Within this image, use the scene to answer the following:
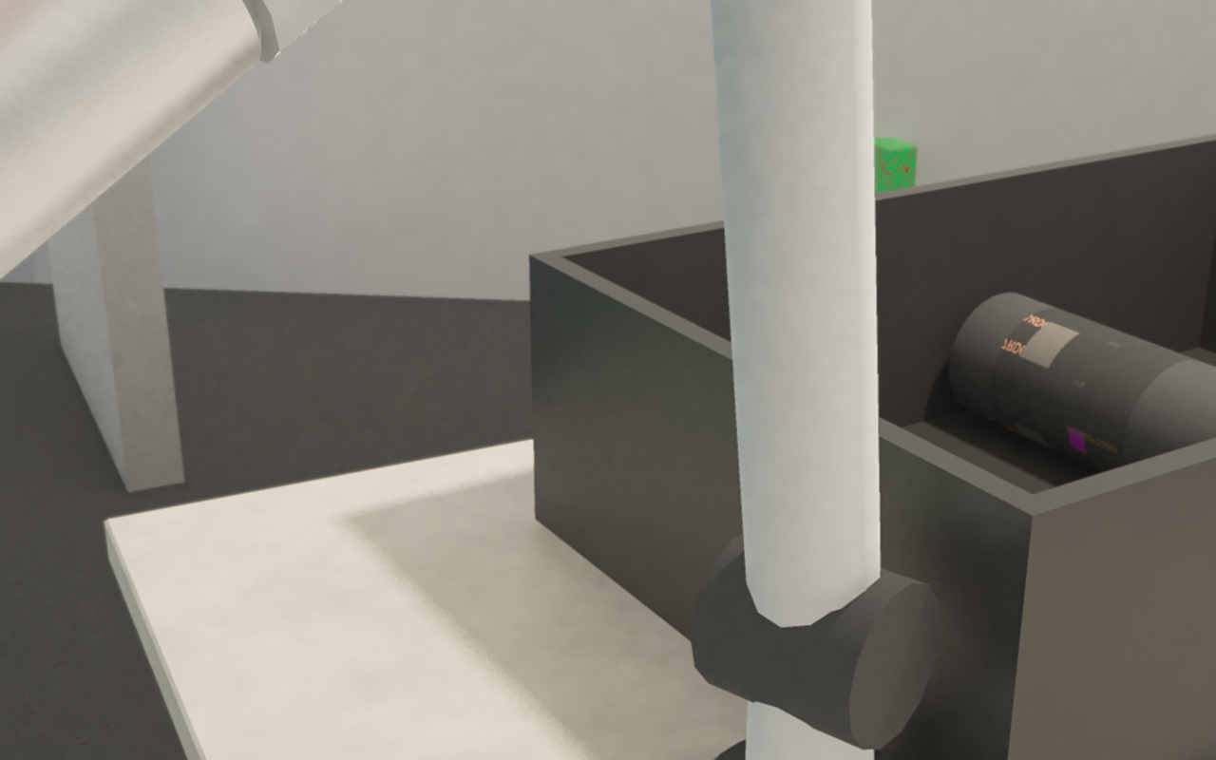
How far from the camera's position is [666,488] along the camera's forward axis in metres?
0.848

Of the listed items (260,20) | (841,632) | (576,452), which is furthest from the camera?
(576,452)

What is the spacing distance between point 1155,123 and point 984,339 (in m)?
2.382

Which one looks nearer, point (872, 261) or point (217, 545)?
point (872, 261)

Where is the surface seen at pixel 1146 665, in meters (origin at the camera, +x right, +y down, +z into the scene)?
(0.228, 0.121, 0.684)

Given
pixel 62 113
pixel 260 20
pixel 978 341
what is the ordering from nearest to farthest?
pixel 62 113 < pixel 260 20 < pixel 978 341

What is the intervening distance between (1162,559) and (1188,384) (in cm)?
32.9

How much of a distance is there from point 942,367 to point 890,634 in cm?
52.7

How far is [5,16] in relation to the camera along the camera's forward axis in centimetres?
26.3

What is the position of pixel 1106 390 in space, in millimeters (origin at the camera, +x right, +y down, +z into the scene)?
(308, 7, 997)

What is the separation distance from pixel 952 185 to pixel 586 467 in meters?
0.338

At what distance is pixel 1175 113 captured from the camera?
324.0cm

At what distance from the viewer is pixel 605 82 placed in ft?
11.009

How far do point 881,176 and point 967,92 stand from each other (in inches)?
9.60

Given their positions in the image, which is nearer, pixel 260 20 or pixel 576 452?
pixel 260 20

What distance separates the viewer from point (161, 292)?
100.24 inches

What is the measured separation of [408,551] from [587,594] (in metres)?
0.119

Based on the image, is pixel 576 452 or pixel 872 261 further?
pixel 576 452

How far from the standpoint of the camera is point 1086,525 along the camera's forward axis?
63.2cm

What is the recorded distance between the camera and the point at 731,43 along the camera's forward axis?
0.526m

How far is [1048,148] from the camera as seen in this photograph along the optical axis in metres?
3.296

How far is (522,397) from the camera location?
118.92 inches

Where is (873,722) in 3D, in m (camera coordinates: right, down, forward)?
(0.103, 0.133, 0.627)
